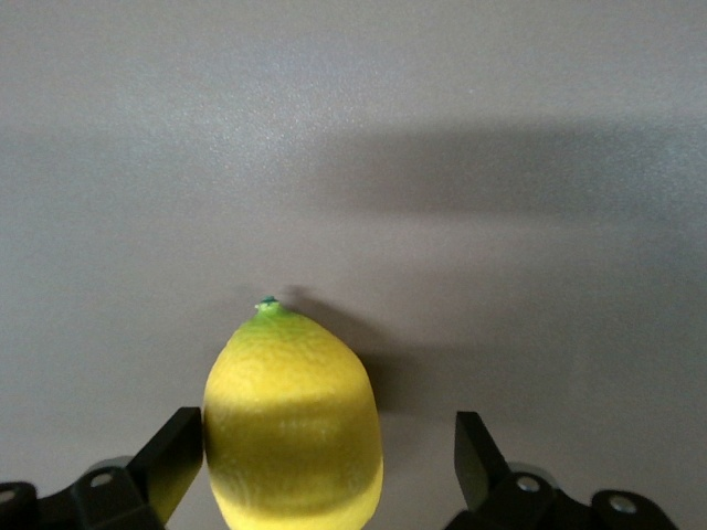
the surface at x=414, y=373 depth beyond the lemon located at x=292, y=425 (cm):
4.8
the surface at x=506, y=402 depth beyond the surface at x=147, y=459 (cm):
6.3
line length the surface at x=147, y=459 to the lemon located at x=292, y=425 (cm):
4.0
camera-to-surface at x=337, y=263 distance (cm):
17.0
